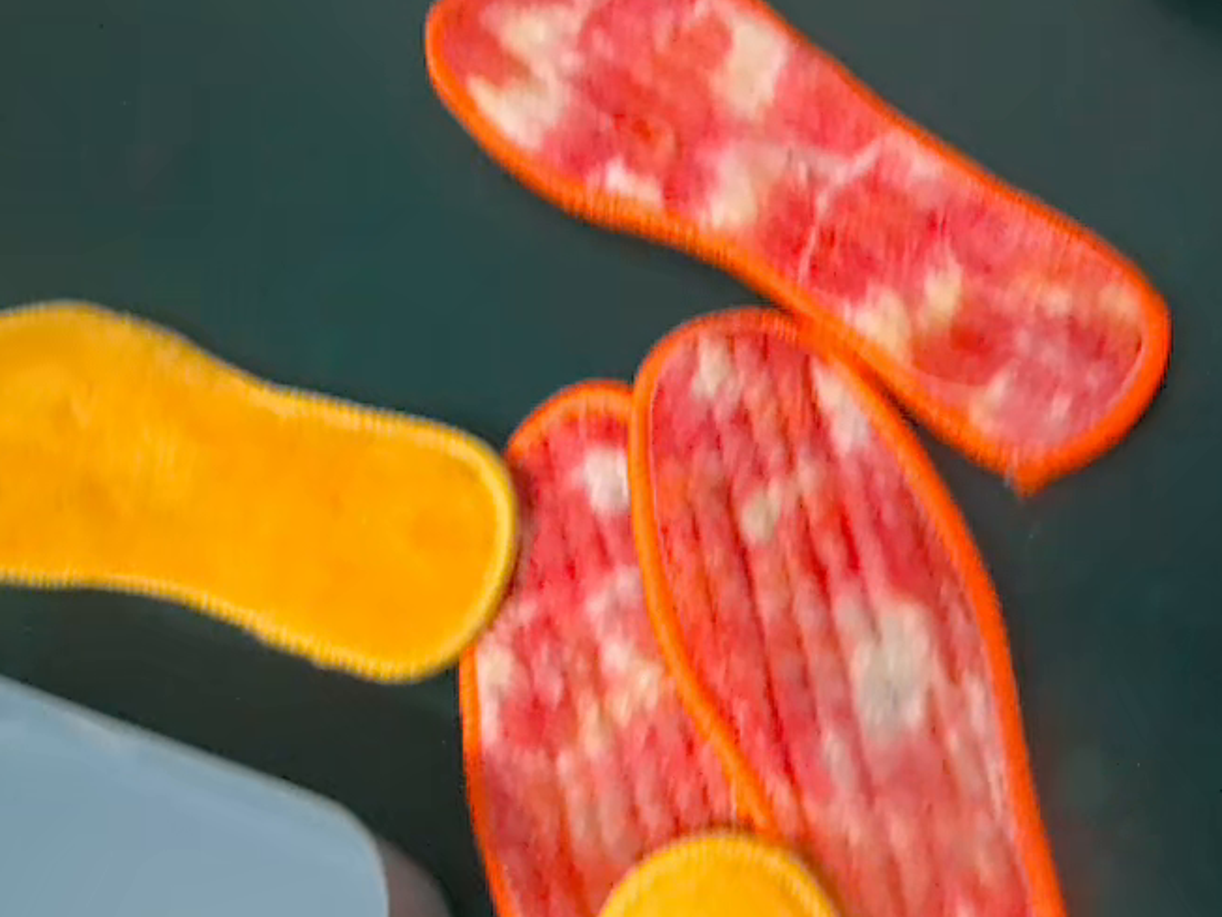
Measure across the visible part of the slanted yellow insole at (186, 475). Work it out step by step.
Actual size ≈ 6.6 cm
Endpoints: (156, 594), (217, 360)
Size in the image = √((217 − 156)² + (594 − 360)²) = 242 px
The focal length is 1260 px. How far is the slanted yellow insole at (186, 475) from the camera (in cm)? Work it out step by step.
Distance from the camera = focal length × actual size ÷ size in the image = 1260 × 6.6 ÷ 242 = 34.4 cm
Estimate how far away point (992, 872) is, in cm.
26.4
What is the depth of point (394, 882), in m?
0.27
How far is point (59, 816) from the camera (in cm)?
33.4
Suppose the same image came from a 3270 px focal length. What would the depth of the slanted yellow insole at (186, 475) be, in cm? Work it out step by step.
Distance from the camera = focal length × actual size ÷ size in the image = 3270 × 6.6 ÷ 242 = 89.2 cm
